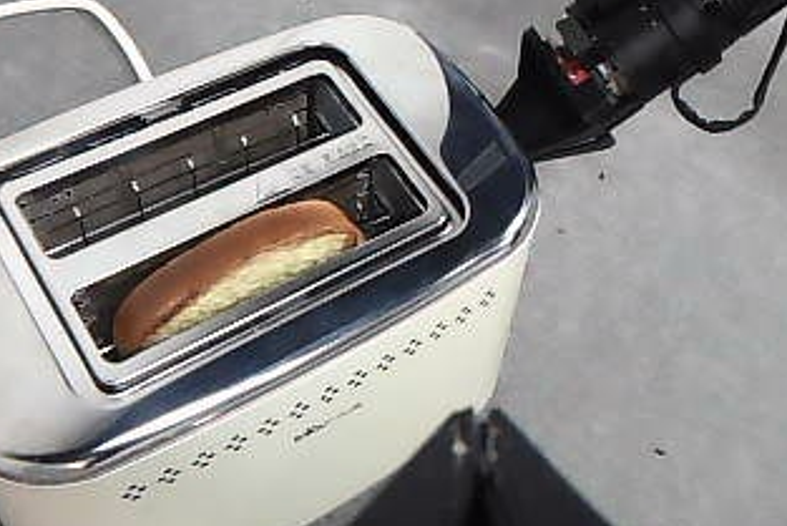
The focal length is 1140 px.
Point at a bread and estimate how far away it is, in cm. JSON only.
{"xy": [270, 247], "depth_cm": 43.6}
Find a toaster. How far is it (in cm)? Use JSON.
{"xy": [142, 469], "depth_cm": 40.4}
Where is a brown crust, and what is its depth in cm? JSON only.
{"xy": [174, 285], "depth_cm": 42.2}
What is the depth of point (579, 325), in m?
0.649
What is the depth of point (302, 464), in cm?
48.6
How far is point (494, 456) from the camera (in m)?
0.115
